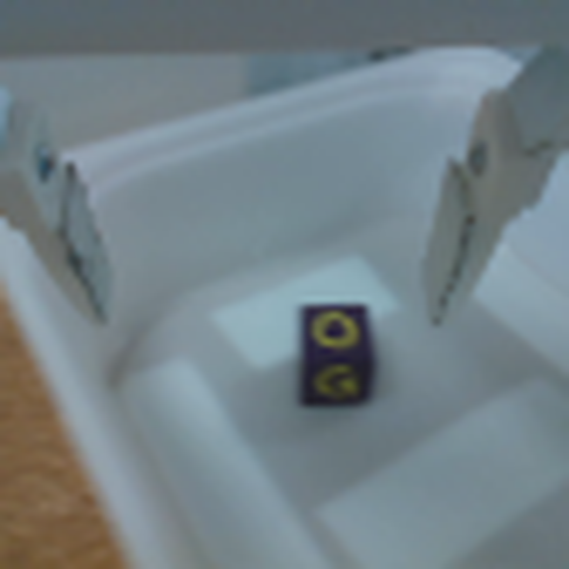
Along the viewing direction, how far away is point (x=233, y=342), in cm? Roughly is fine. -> Around 38 centimeters.
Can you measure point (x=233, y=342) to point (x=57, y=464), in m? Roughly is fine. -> Around 0.10 meters.
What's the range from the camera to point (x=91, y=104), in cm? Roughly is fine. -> Around 40 centimeters.
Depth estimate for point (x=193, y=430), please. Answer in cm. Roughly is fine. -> Around 34 centimeters.
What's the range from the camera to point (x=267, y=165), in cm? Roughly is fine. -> Around 38 centimeters.
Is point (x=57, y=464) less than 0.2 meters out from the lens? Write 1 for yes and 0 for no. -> 0
